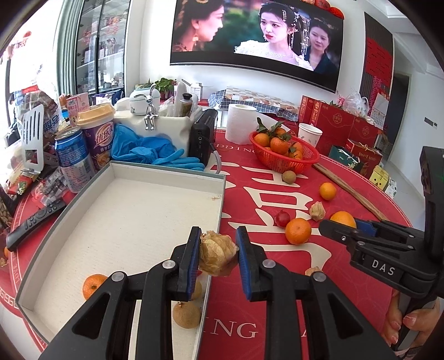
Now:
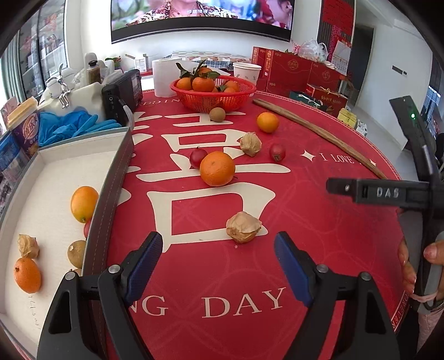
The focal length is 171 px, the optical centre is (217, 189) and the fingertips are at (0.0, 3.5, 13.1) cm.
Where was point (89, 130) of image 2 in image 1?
[174, 162]
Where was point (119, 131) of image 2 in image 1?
[212, 176]
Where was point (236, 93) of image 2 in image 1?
[306, 160]
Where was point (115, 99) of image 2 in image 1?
[204, 140]
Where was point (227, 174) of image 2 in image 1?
[306, 237]
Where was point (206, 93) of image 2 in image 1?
[283, 156]
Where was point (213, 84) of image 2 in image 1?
[287, 147]
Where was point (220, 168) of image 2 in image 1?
[303, 232]
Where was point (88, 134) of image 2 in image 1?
[176, 168]
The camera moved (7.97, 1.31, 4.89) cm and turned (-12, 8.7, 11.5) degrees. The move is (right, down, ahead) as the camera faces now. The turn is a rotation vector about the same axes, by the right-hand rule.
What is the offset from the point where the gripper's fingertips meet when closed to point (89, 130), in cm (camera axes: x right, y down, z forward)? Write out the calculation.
In image 1: (174, 162)
Lens distortion: too large to triangulate
Depth by eye ≈ 20.6 cm
Right of the camera ≈ -20.7 cm
Down from the camera ≈ -9.6 cm
From the fingertips = (right, down, depth) − fingertips = (-20.7, -9.6, 20.6) − (0.0, 3.5, 13.1) = (-20.7, -13.1, 7.5) cm
Would the fingertips close on that exact spot? no
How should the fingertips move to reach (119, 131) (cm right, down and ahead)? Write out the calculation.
In image 1: (212, 176)
Lens distortion: too large to triangulate
Depth by eye ≈ 19.2 cm
Right of the camera ≈ -13.1 cm
Down from the camera ≈ -7.8 cm
From the fingertips = (right, down, depth) − fingertips = (-13.1, -7.8, 19.2) − (0.0, 3.5, 13.1) = (-13.1, -11.3, 6.1) cm
Would the fingertips close on that exact spot? no
